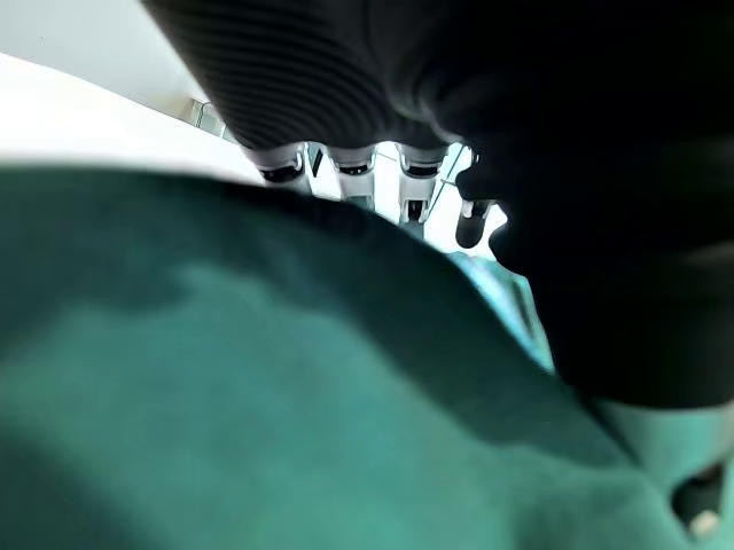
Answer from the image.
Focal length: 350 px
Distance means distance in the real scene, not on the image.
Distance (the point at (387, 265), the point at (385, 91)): 5.4 cm
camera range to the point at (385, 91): 7.2 cm
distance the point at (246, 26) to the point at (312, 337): 6.9 cm
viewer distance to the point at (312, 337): 9.5 cm
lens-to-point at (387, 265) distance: 11.5 cm
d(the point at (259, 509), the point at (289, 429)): 1.6 cm
